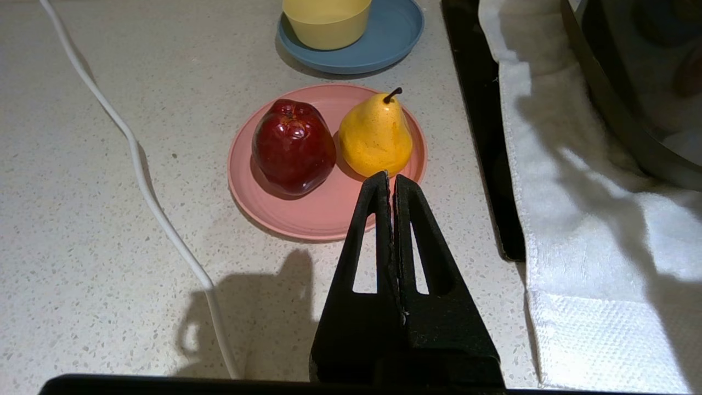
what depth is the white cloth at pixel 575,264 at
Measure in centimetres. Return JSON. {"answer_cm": 29.4}
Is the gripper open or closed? The gripper is closed, with its fingertips together.
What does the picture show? A black gripper reaches toward a pink plate holding a red apple and a yellow pear on a speckled counter, with a yellow bowl on a blue plate behind, a white cable on the left and a white cloth on the right.
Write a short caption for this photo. A black gripper hovers by a plate of fruit on a speckled counter.
